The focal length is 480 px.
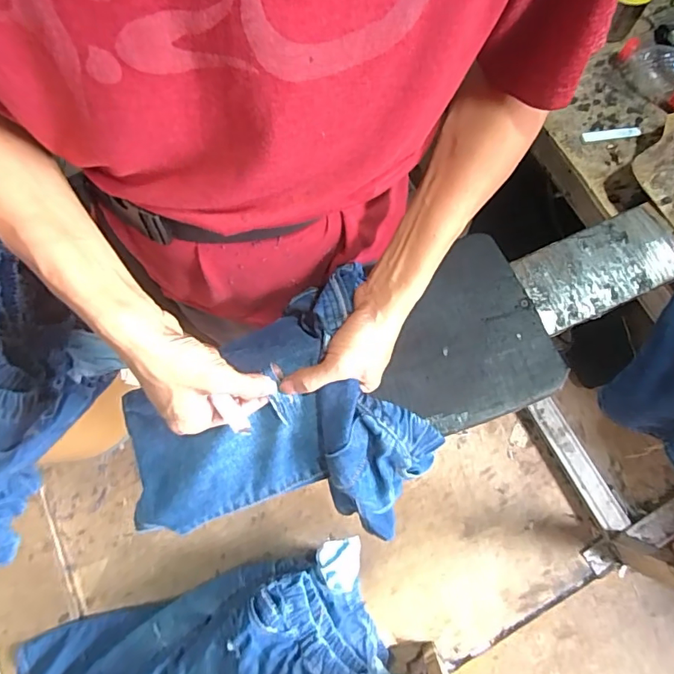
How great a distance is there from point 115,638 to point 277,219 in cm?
136.9

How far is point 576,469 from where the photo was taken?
50.23 inches

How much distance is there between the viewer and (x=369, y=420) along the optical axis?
0.451m

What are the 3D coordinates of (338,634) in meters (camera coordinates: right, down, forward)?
(0.017, 0.639, 1.173)

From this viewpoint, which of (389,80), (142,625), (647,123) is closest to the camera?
(389,80)

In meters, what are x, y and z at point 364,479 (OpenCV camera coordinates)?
(0.031, 0.131, 0.483)

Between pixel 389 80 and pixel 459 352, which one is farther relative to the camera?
pixel 459 352

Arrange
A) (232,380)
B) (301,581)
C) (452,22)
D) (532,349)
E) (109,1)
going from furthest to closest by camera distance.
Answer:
(301,581)
(532,349)
(232,380)
(452,22)
(109,1)

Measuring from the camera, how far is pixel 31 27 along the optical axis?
0.225 meters

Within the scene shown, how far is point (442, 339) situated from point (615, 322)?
107.0cm

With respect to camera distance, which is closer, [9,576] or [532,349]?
[532,349]

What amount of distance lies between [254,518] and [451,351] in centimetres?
105.8

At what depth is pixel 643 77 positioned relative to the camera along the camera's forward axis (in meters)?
0.610

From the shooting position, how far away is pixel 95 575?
4.696 feet

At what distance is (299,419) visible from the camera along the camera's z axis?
0.475 meters

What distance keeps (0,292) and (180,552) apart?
3.142 ft

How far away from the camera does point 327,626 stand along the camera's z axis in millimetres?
1171

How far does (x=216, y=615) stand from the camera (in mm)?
1287

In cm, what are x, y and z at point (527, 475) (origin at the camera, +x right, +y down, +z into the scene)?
(52.7, 36.6, 132.2)

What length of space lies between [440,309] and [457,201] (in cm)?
15.9

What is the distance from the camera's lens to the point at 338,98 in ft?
0.879

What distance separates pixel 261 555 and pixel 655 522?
3.376 ft
